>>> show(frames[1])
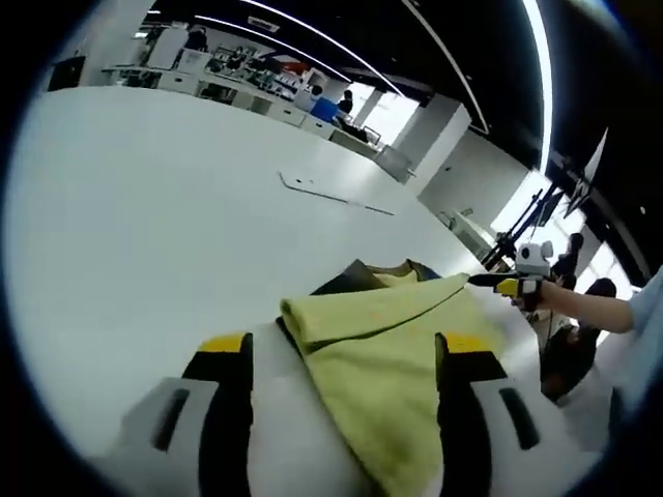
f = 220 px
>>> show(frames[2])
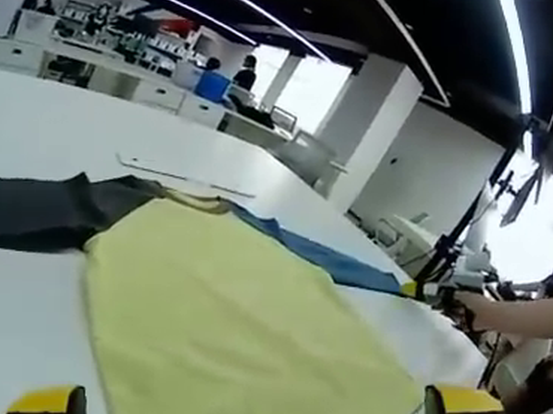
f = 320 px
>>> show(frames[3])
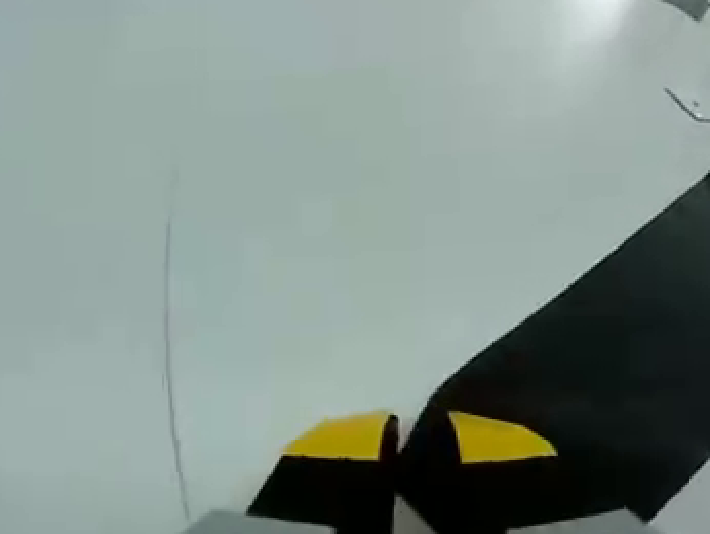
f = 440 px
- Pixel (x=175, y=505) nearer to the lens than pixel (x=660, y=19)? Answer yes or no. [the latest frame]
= yes
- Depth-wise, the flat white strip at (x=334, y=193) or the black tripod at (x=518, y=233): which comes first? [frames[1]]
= flat white strip
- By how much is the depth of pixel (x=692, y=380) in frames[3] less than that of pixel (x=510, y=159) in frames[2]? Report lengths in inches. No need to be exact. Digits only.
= 30
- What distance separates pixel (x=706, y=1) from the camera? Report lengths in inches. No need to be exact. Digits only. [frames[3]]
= 66
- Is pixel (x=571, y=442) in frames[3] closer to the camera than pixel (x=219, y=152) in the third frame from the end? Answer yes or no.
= yes
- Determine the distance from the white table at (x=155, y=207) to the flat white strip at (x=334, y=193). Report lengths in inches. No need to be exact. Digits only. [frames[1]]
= 12
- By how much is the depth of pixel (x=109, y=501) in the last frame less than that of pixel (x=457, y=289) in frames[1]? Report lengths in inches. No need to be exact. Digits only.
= 9
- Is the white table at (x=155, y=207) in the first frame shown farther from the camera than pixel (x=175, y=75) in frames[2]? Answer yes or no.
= no
